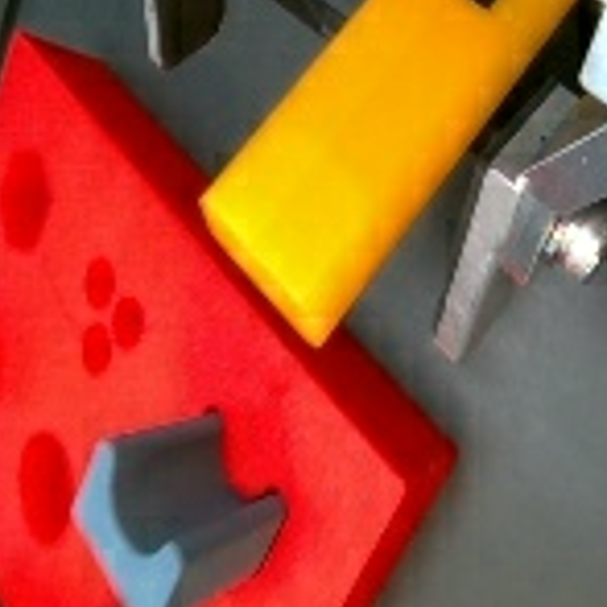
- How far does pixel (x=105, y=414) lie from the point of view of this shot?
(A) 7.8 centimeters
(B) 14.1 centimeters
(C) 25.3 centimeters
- (C)
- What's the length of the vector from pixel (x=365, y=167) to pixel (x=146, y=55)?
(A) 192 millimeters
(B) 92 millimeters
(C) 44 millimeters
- (A)
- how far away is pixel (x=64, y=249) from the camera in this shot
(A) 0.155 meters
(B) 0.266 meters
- (B)
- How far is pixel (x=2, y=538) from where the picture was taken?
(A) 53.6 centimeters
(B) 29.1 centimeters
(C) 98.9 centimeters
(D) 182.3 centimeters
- (B)
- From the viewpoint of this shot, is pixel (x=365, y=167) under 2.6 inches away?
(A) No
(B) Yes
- (A)
